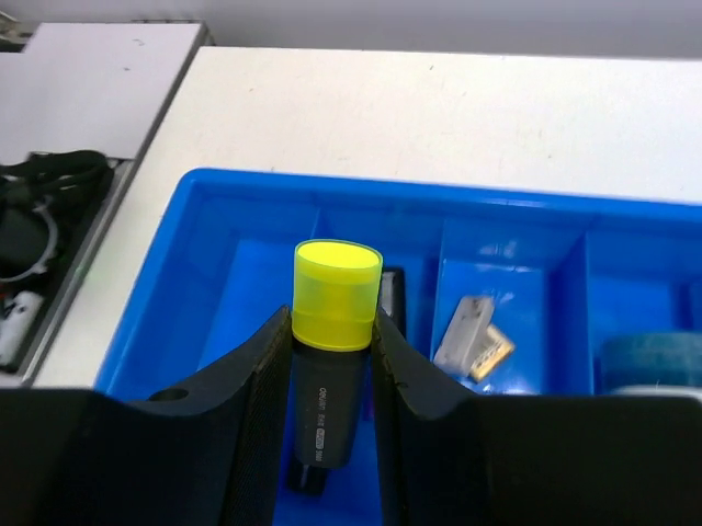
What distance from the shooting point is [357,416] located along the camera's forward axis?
0.162m

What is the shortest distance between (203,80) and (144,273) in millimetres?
279

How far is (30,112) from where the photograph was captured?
0.463 m

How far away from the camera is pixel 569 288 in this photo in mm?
265

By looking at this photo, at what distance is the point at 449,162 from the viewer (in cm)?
36.0

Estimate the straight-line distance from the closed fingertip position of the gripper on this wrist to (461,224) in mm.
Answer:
148

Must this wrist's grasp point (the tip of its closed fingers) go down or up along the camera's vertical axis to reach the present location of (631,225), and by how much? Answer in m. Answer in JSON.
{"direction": "up", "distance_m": 0.041}

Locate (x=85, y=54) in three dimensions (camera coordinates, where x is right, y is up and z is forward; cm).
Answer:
(-30.7, 24.9, 49.0)

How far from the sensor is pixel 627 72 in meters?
0.373

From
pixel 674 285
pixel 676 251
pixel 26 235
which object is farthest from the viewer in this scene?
pixel 26 235

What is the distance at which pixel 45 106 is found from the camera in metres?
0.463

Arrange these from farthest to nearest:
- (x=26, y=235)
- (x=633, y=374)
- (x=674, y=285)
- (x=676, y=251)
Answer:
(x=26, y=235)
(x=674, y=285)
(x=676, y=251)
(x=633, y=374)

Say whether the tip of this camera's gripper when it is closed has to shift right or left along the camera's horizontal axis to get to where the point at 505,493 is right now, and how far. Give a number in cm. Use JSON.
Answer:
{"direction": "right", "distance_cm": 1.8}

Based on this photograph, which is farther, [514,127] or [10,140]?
[10,140]

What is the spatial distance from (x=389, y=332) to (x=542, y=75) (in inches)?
14.43

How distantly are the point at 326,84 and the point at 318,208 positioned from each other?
0.644 feet

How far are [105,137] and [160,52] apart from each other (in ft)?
0.398

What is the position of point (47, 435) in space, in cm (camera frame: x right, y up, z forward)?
(-2.3, -1.3, 3.2)

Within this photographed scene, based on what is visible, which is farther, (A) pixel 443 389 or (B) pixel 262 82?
(B) pixel 262 82

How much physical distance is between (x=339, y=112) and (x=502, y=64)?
6.26 inches

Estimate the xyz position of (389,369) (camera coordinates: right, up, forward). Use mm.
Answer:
(8, -21, 92)

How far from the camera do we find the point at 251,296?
330 millimetres

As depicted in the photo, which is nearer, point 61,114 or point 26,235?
point 26,235

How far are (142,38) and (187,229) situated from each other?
33.9 cm

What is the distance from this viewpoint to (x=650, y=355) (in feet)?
0.717

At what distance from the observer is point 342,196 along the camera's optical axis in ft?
0.868

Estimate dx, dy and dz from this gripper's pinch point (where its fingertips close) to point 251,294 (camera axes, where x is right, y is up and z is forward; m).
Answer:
(-0.070, -0.002, 0.182)
